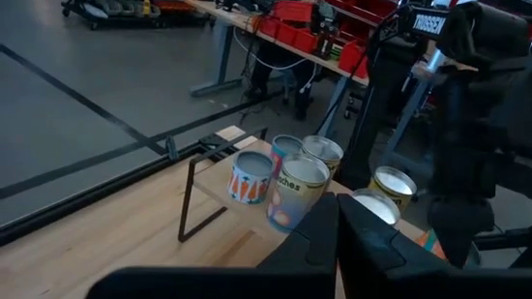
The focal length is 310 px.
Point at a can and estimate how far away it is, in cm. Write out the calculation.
Pixel: (304, 173)
Endpoints: (285, 231), (310, 156)
Span in the image = sqrt((310 - 285)**2 + (231 - 156)**2) = 79 px
Real span ~ 11.1 cm
Depth = focal length * real span / span in the image = 310 * 11.1 / 79 = 43.6 cm
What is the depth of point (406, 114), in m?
2.140
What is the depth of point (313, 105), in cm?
348.4
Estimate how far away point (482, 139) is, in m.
0.314
